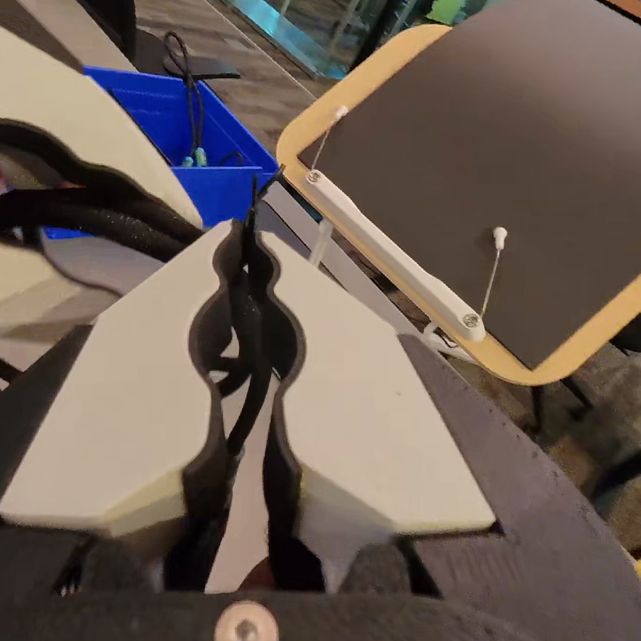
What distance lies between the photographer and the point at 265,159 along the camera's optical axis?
65.2 cm

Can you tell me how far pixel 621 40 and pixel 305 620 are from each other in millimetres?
711

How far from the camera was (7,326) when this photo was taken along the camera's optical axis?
118 mm

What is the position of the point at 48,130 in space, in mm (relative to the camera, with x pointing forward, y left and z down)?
(124, 73, -51)

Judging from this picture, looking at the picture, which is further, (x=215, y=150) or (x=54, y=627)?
(x=215, y=150)

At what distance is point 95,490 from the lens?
0.214ft

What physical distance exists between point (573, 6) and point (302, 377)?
69.9 cm

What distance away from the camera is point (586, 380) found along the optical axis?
2534 millimetres

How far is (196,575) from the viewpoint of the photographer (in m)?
0.36

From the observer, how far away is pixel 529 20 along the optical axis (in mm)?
573

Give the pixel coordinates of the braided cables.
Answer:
[109,219]

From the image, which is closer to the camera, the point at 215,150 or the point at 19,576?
the point at 19,576

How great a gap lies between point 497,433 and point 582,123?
524 mm

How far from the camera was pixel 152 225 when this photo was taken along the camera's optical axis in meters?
0.14

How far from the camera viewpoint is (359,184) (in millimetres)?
492

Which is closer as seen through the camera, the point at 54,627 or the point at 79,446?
the point at 54,627

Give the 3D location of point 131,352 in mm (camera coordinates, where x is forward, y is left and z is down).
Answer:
(86, 33, 5)

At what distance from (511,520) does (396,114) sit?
500mm

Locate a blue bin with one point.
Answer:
[153, 116]
